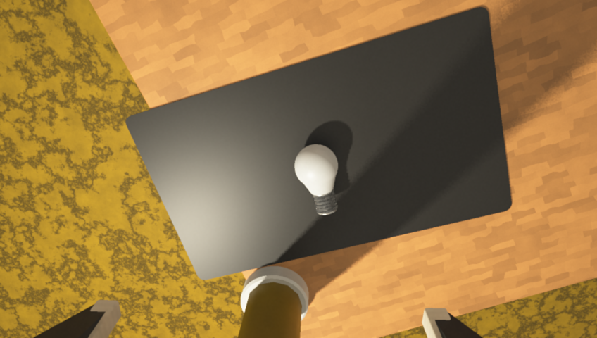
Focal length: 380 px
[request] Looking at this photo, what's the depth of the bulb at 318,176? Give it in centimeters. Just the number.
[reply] 39.5
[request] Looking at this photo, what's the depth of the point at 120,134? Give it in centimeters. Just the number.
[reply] 120.2
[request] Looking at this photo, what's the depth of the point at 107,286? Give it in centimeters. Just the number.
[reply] 142.5
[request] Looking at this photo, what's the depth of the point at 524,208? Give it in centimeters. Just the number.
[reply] 45.0
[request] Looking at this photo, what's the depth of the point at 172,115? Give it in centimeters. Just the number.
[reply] 42.9
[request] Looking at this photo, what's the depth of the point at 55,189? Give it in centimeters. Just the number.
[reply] 128.8
